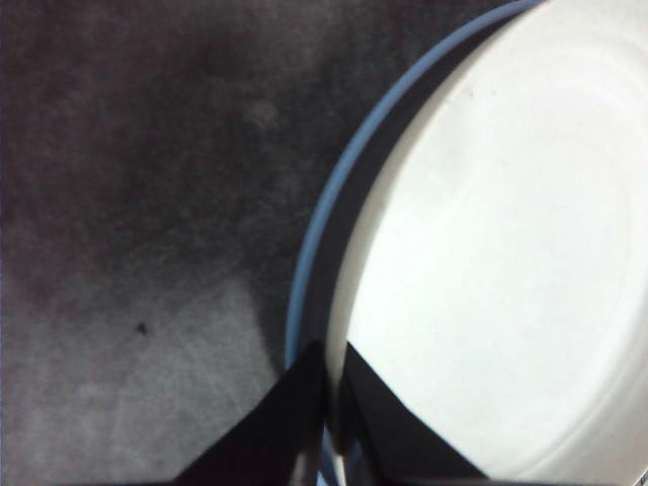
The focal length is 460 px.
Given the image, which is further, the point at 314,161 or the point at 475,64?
the point at 314,161

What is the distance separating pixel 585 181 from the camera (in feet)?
0.600

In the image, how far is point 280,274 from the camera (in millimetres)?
145

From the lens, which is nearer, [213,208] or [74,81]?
[74,81]

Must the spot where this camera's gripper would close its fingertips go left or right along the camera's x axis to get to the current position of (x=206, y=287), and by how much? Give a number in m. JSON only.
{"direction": "left", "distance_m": 0.038}

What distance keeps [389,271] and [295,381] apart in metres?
0.061

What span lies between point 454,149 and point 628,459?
0.167 meters

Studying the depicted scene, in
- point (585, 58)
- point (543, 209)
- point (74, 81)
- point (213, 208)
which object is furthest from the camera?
point (543, 209)

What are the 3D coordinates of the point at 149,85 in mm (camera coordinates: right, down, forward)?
(-46, -40, 117)

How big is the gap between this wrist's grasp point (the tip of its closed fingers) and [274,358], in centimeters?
3.5

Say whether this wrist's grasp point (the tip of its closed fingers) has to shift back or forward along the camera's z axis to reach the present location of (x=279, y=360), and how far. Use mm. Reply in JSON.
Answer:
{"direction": "forward", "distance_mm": 29}

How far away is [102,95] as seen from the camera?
0.369 feet

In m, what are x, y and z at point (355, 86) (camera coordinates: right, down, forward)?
(0.007, -0.048, 0.140)

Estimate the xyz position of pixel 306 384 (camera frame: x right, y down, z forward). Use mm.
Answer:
(-5, 29, 96)

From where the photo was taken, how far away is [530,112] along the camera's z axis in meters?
0.154

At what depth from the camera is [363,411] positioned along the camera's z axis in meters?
0.085

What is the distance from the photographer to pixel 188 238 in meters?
0.130

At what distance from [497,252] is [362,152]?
0.073 metres

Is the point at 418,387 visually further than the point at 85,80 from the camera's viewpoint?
Yes

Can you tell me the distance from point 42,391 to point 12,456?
0.78 inches

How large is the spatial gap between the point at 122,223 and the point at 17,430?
0.062m

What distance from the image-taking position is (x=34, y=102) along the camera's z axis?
0.351 ft

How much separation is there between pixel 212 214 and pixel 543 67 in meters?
0.112

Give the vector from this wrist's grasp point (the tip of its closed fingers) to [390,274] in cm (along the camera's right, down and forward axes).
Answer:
(1.8, -1.9, 2.6)

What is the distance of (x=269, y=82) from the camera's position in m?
0.129

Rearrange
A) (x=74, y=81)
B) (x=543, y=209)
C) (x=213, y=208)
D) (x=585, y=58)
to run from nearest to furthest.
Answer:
(x=74, y=81) < (x=213, y=208) < (x=585, y=58) < (x=543, y=209)

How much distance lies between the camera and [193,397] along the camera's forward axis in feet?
0.467
